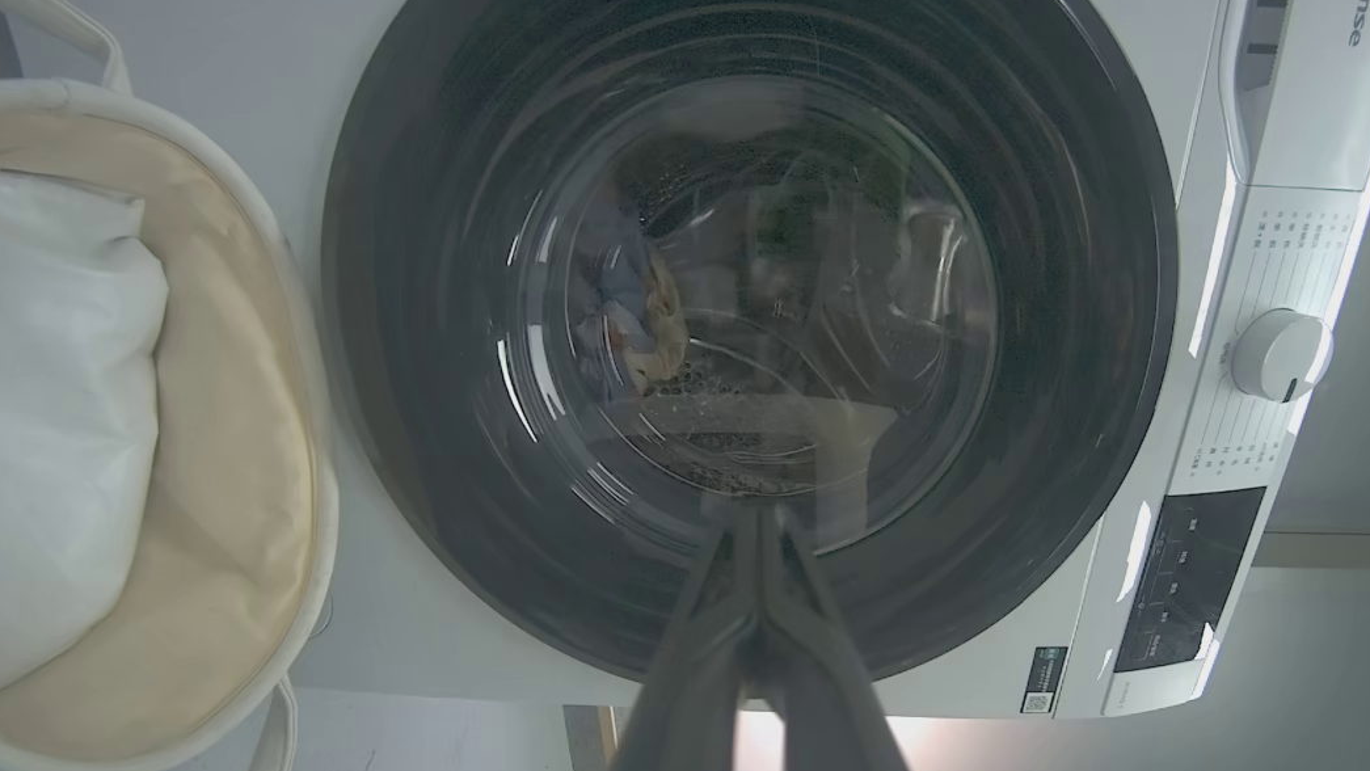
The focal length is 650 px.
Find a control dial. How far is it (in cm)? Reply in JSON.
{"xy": [1277, 353], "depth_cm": 41.9}
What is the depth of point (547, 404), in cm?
45.2
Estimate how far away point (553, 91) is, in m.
0.360
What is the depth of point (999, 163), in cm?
36.3
